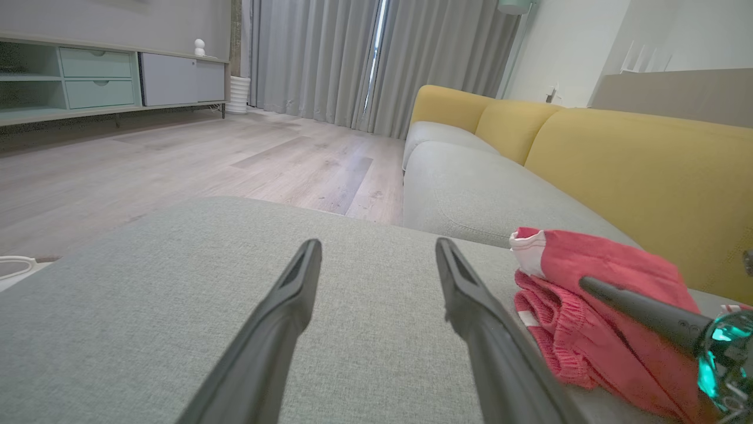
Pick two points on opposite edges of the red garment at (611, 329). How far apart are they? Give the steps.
Physical span: about 11.7 cm
Edge pixels: (592, 388), (638, 249)
Apparent span = sqrt((638 - 592)^2 + (388 - 249)^2) = 146 px
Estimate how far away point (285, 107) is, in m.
3.574
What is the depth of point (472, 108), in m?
2.563
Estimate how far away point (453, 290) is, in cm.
8.2
